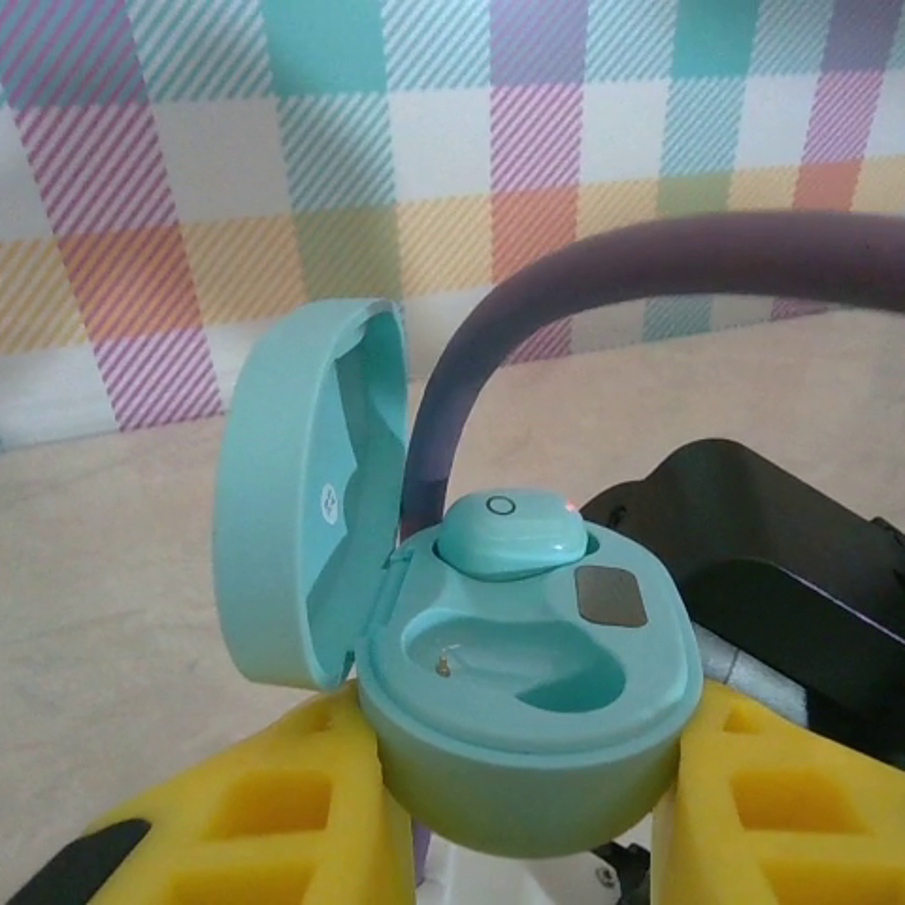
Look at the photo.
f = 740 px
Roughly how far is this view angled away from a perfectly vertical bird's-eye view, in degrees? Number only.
55

